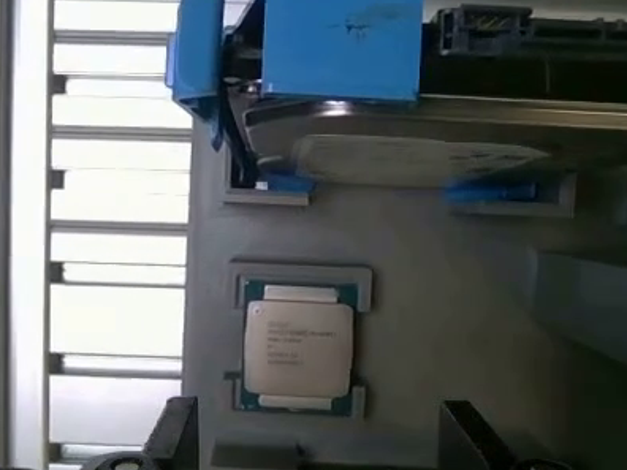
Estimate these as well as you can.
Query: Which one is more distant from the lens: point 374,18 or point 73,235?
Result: point 73,235
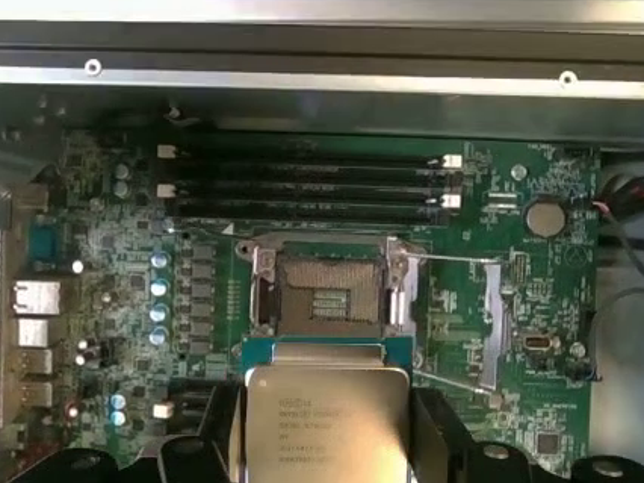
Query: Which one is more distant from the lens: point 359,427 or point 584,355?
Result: point 584,355
